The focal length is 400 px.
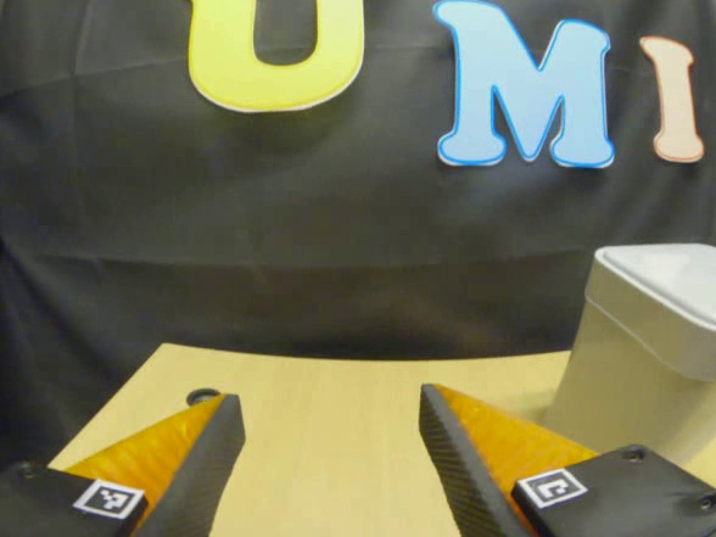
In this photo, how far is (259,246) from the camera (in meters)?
0.646

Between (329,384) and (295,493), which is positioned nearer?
(295,493)

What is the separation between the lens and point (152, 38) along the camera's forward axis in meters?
0.512

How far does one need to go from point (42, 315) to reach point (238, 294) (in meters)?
0.542

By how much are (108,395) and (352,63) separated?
0.980 metres

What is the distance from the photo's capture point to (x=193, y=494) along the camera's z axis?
8.1 cm

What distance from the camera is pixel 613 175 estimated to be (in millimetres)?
614

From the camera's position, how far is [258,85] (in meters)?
0.549

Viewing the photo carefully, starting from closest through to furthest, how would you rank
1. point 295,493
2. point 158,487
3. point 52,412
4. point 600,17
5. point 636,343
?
point 158,487
point 636,343
point 295,493
point 600,17
point 52,412

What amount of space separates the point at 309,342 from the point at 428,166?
413 mm

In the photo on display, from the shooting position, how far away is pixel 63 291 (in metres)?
0.682

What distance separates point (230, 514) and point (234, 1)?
859 mm

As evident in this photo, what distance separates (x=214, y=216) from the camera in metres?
0.628

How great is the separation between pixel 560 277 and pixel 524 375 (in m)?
0.218

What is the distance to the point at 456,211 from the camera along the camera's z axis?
62.9 cm

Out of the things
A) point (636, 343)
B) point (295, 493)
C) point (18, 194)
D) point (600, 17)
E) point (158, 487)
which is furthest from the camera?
point (18, 194)

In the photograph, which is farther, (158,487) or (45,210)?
(45,210)

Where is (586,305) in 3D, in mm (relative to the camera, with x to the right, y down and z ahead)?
(253, 53, 378)

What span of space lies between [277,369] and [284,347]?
0.065 meters

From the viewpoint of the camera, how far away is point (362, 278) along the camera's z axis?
2.186ft

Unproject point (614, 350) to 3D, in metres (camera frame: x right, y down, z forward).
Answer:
(0.254, 0.099, 0.318)

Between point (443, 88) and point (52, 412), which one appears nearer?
point (443, 88)

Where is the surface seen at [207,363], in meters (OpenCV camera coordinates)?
(-0.269, 0.205, 0.659)
